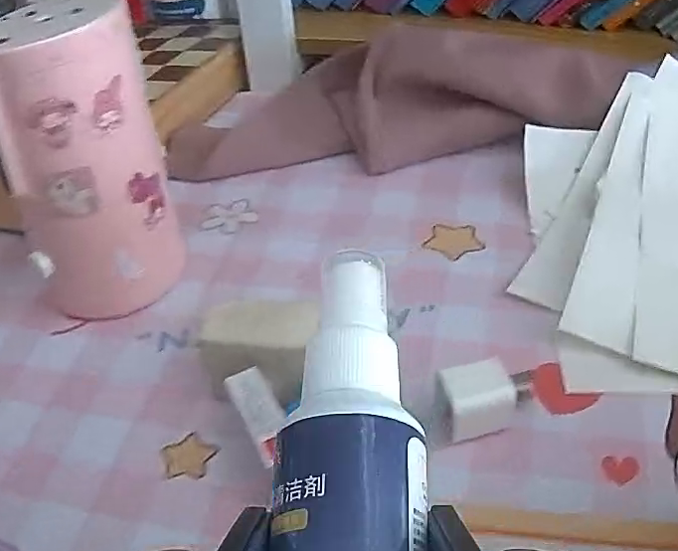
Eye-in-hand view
Is the pink cloth @ <419, 93> more in the foreground than pixel <302, 52>? (Y/N)
Y
Is the pink cylinder holder @ <90, 163> more in the foreground than the white nozzle @ <352, 348>? (Y/N)
N
Is the small white plug @ <478, 402> more in the foreground than pixel <212, 209>? (Y/N)
Y
Is pixel <154, 337> more in the foreground than the beige block @ <259, 332>? (Y/N)
N
Is pixel <87, 197> more in the foreground than pixel <523, 221>? (Y/N)
Y
Is pixel <593, 352> more in the foreground than pixel <439, 34>? (Y/N)
Y
